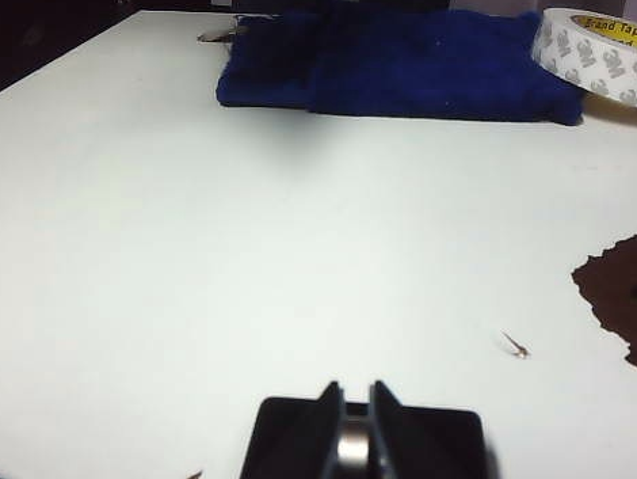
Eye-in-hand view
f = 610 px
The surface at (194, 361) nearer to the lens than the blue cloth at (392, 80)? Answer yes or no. yes
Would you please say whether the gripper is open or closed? The gripper looks nearly closed, with only a narrow gap between its fingertips.
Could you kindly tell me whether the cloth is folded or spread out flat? The cloth appears to be folded.
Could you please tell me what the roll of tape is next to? A blue cloth
